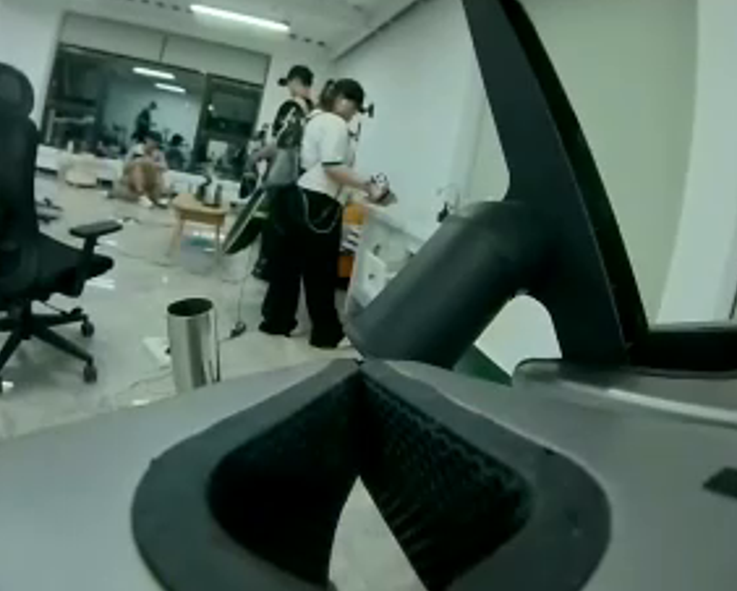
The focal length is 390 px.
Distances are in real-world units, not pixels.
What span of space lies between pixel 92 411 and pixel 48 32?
16.864 feet

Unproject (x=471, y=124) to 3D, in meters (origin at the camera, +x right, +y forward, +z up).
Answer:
(0.733, 2.498, 1.147)

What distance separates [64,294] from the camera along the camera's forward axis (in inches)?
49.97

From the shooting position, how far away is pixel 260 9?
360.9 cm

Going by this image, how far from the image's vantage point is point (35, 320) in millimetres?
1384

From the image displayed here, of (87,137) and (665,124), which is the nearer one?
(665,124)

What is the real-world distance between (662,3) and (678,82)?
0.42 m

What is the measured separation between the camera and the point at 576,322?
0.14m

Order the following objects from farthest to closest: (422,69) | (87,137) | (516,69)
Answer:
(87,137) → (422,69) → (516,69)

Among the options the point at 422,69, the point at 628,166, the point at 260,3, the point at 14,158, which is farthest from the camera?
the point at 260,3

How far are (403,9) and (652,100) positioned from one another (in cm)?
286.0

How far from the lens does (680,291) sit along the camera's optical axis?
4.059 feet

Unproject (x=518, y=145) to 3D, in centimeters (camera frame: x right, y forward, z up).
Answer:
(6.0, 14.1, 5.6)

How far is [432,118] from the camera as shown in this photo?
2.79m

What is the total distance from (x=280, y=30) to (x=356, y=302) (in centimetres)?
344.5

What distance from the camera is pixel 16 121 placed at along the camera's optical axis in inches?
34.82

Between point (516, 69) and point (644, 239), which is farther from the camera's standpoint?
point (644, 239)

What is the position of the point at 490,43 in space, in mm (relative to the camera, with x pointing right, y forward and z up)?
(54, 141, 105)

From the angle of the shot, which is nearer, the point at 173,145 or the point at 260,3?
the point at 260,3

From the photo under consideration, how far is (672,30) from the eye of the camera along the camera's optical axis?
1.23 m

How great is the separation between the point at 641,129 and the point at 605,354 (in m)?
1.90

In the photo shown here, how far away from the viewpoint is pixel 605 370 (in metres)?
0.12

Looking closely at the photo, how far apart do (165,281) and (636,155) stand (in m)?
2.85
